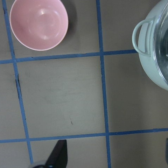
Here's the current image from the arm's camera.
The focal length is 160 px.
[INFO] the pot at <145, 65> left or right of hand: right
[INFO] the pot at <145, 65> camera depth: 37 centimetres
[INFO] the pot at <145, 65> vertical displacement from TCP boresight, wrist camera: up 8 centimetres
